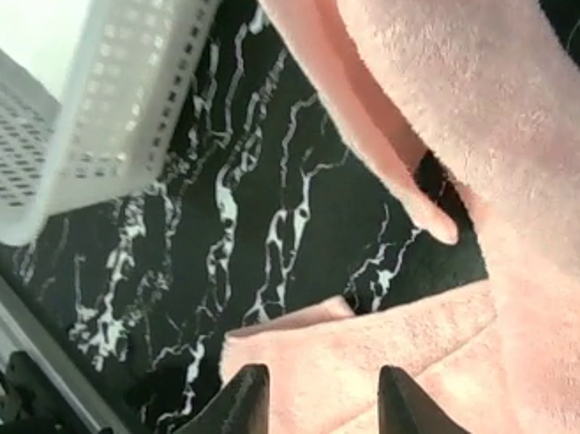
> Sideways move to line up with the basket located at 23,154, please. Use centimeters.
left 20.6 centimetres
> Distance from the end of the fingers to the pink towel located at 566,360, please. Use centimeters.
roughly 15.1 centimetres
> gripper pushed 10 centimetres where it points... still short of the basket located at 23,154?
yes
